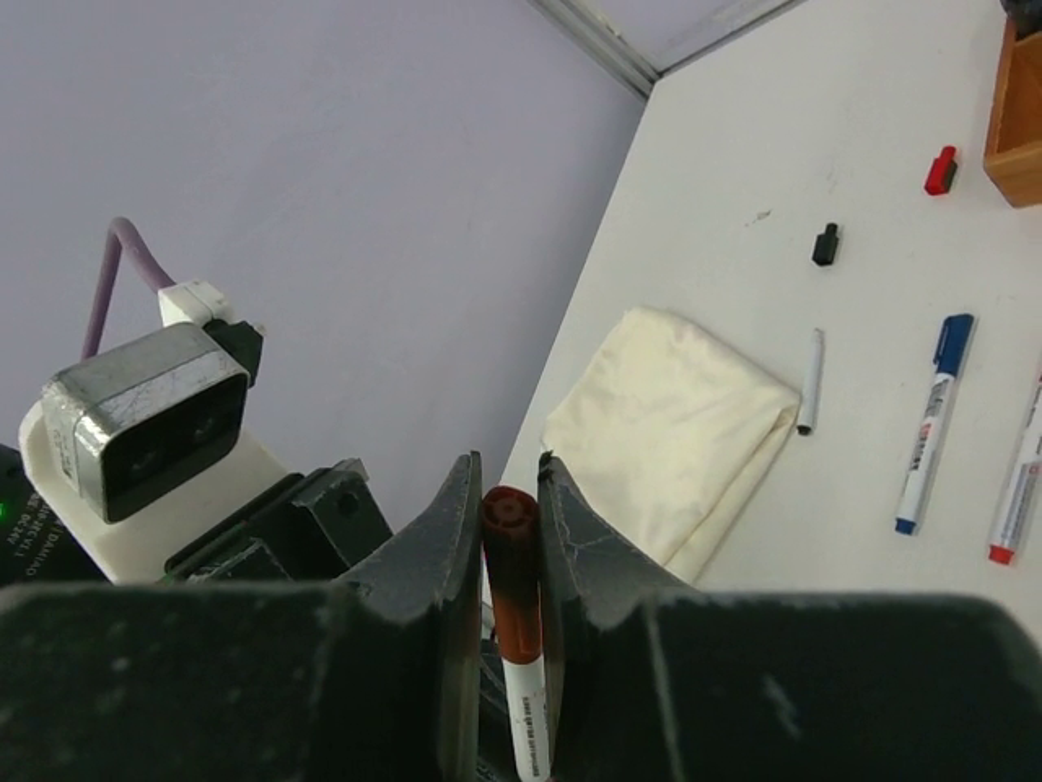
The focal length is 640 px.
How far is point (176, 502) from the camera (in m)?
0.177
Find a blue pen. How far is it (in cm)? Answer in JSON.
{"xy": [956, 329], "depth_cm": 38.2}
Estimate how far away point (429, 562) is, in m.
0.085
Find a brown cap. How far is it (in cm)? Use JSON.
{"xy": [508, 509], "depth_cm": 12.6}
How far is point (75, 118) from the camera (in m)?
0.582
